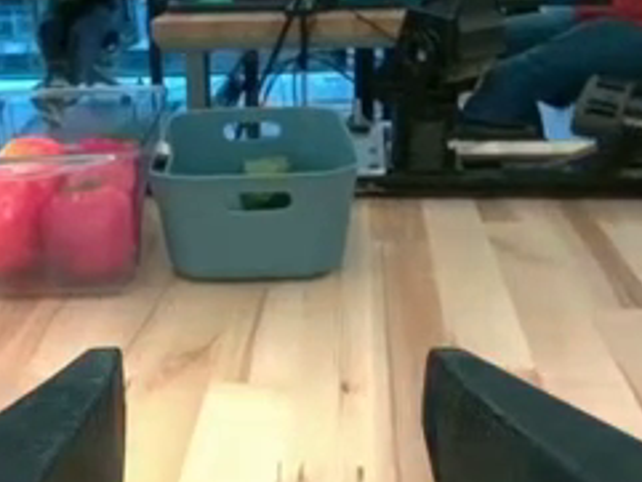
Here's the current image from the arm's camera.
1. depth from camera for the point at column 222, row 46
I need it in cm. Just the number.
202.2
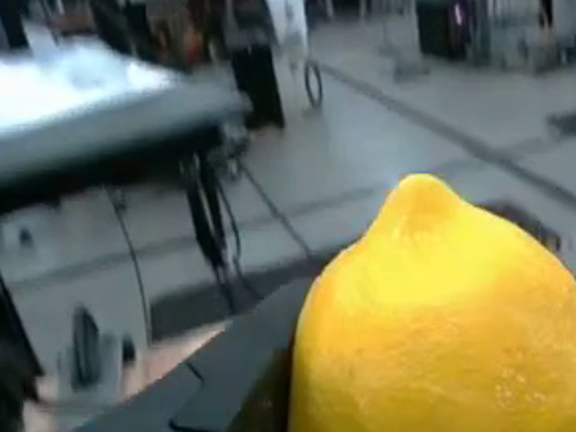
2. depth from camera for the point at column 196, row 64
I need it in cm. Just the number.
415.5
